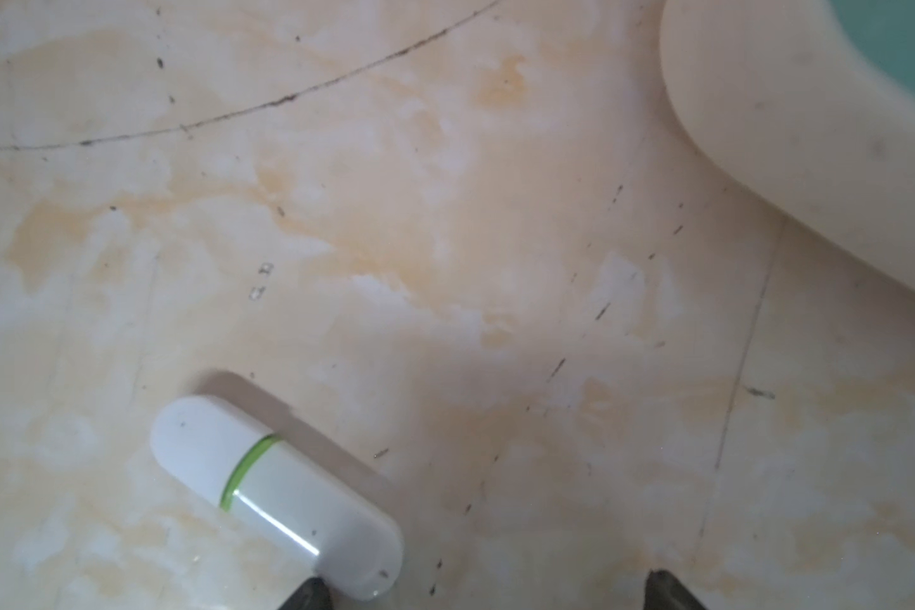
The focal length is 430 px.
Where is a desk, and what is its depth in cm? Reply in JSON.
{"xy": [486, 253], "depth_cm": 10.3}
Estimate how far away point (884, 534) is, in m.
0.10
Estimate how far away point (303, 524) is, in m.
0.09
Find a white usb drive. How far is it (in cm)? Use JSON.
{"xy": [275, 496], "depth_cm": 9.3}
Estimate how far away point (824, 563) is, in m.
0.10
